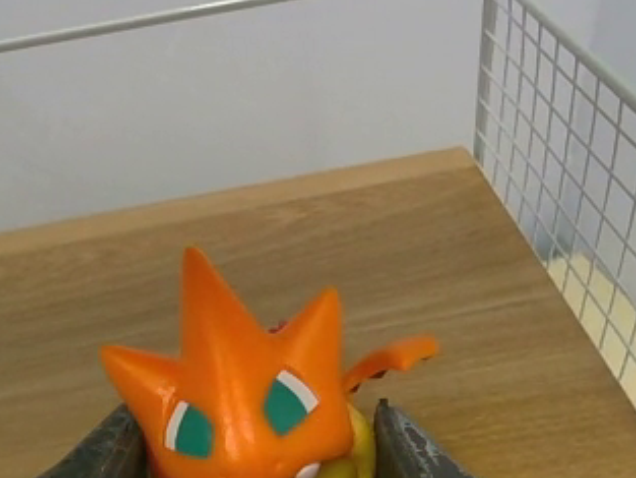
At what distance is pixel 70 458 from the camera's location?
0.11m

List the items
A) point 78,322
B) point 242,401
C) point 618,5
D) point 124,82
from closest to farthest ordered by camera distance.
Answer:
point 242,401, point 78,322, point 124,82, point 618,5

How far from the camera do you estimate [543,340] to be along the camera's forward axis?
8.98 inches

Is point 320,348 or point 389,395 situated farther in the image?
point 389,395

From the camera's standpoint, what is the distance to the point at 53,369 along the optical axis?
236 millimetres

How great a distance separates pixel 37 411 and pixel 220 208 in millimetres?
106

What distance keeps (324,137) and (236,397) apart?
0.45 m

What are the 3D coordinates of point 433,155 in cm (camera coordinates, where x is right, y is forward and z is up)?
(4.4, 31.2, 3.1)

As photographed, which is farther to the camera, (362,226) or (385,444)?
(362,226)

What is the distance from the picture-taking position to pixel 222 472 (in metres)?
0.11

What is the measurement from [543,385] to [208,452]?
0.13 m

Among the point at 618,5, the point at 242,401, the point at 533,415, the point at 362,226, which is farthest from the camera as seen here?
the point at 618,5

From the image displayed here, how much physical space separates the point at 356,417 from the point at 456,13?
45.3 centimetres

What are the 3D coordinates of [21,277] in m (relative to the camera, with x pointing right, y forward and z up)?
(-0.104, 0.274, -0.013)

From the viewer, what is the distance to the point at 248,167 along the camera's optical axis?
1.810ft

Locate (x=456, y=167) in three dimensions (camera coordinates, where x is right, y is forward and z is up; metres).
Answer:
(0.051, 0.304, 0.026)

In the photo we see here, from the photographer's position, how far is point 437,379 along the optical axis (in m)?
0.22

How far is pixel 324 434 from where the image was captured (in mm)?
120

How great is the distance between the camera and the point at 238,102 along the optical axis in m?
0.53

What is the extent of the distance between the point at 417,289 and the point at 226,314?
0.13 m

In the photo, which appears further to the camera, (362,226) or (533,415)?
(362,226)

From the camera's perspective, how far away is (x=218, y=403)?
0.12 metres
